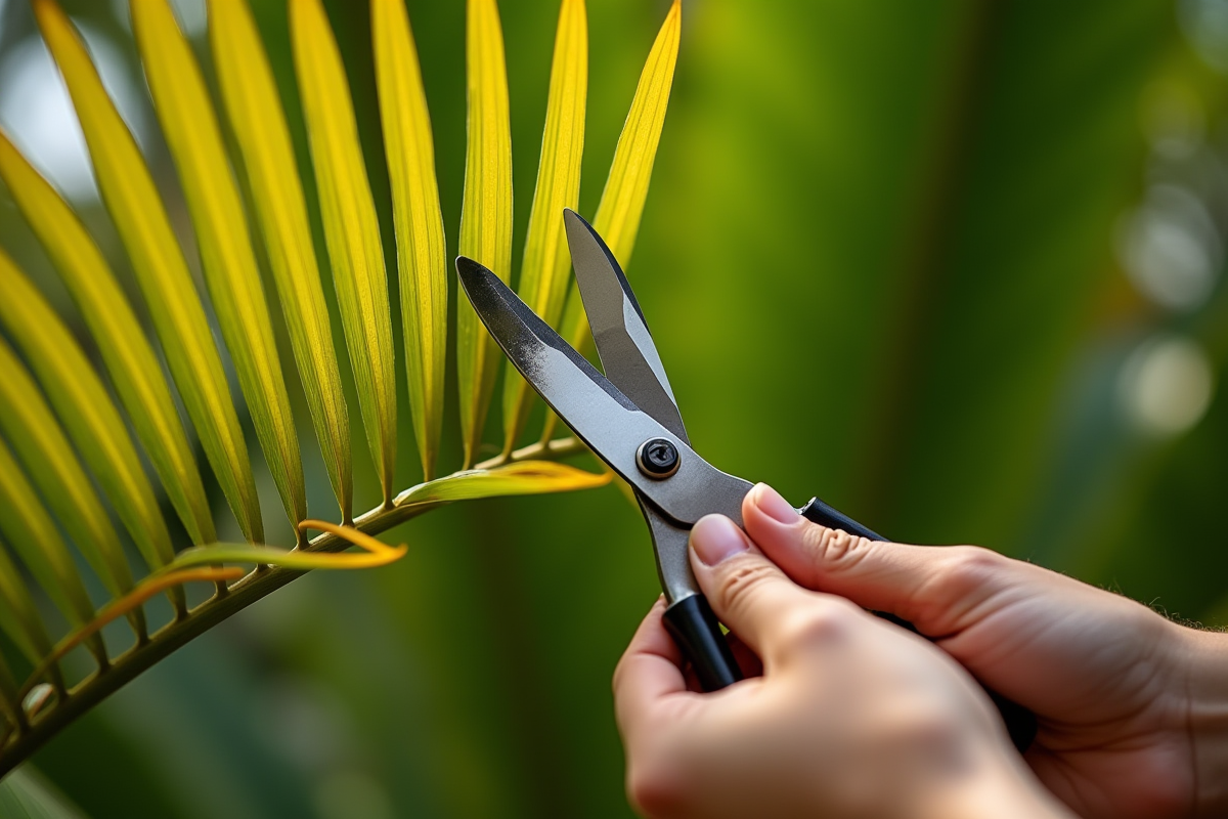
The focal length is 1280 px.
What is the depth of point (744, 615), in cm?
34.2
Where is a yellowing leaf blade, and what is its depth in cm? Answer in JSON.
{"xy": [502, 482], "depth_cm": 31.1}
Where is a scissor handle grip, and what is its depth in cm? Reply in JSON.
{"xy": [1005, 706], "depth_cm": 37.1}
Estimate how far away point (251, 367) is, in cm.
32.8
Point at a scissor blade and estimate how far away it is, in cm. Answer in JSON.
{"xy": [597, 404], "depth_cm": 37.7}
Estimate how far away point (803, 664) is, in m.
0.309
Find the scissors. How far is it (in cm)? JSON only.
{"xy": [643, 439], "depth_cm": 38.4}
